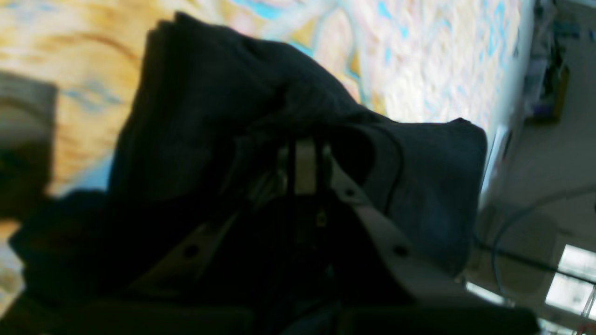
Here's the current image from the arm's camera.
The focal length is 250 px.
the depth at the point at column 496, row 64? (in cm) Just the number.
52.0
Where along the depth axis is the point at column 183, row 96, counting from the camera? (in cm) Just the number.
8.4
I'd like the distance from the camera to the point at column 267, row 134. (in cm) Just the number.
10.9
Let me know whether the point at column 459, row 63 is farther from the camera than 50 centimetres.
nope
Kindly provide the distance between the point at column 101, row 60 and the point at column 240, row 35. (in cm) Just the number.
4.9
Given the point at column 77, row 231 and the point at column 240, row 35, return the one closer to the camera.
point at column 77, row 231
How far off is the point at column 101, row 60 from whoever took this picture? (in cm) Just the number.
7.3
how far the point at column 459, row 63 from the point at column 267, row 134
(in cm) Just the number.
34.1
